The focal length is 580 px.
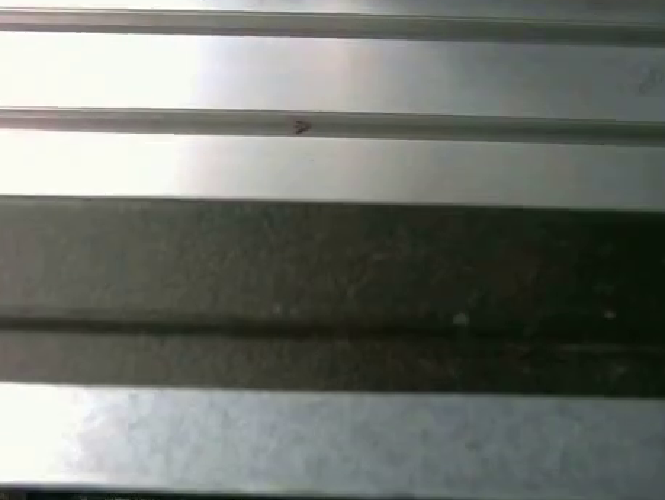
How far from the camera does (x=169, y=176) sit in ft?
0.720

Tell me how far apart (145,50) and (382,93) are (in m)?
0.093

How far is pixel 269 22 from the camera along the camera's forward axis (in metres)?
0.229

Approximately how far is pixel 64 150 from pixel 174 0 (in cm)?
7.2

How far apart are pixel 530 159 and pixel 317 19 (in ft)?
0.320

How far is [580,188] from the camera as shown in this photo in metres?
0.211

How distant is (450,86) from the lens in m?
0.221

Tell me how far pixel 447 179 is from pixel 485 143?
2.0 centimetres

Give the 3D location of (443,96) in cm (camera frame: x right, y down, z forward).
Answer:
(4.2, -5.8, 22.0)

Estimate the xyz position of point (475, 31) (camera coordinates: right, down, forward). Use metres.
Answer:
(0.055, -0.084, 0.224)

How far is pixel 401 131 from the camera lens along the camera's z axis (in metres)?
0.220

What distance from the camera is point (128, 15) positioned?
233mm

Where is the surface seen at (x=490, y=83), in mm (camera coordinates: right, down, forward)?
(60, -63, 220)

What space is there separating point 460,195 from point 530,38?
6.8 cm

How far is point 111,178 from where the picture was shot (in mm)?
220

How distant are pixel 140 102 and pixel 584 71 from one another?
0.169 metres

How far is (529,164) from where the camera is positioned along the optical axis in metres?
0.214

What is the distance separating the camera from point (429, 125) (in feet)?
0.719
